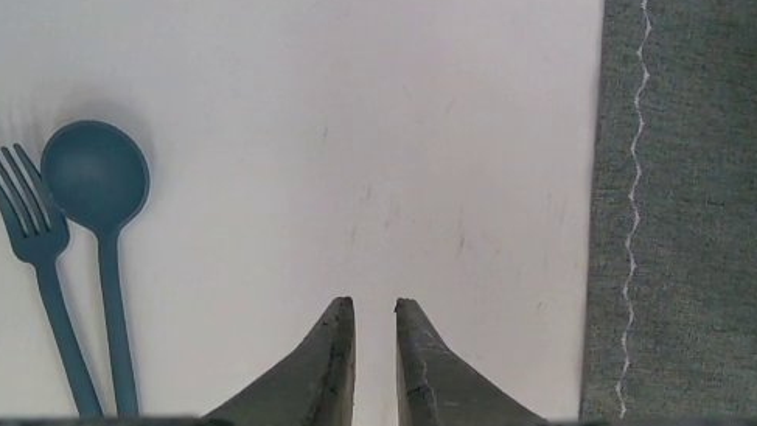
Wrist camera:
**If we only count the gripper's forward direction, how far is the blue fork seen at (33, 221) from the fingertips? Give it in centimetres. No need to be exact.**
The blue fork seen at (33, 221): 8 cm.

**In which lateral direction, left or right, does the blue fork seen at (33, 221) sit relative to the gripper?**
I'm going with left.

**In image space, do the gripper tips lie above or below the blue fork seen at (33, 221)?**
The gripper tips appear below the blue fork seen at (33, 221) in the photo.

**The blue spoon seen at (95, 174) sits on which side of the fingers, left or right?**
From what I can see, left.

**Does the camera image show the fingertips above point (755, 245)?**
No.

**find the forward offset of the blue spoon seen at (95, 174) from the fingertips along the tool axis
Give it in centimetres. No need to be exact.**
Approx. 9 cm.

